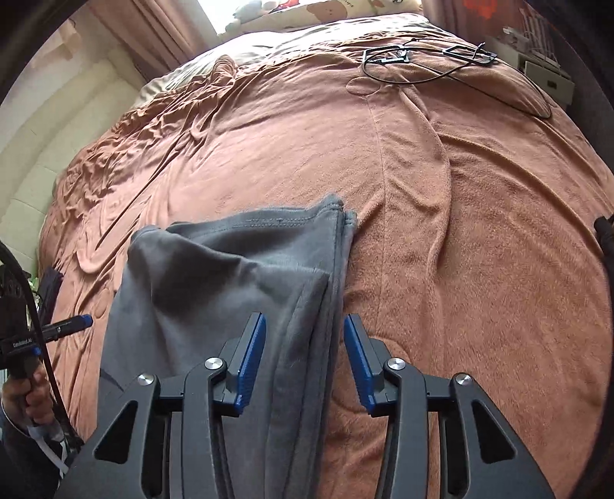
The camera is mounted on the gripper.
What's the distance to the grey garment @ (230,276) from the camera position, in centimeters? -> 18.4 cm
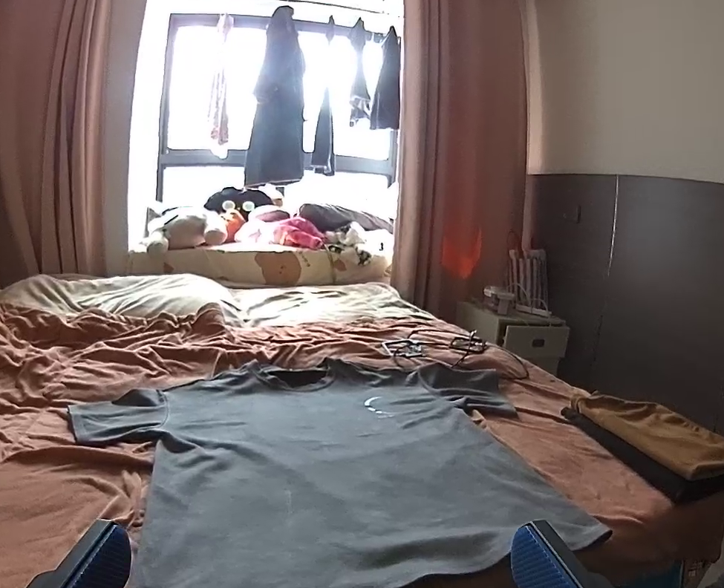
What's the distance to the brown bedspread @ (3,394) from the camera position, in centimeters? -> 70.2 cm
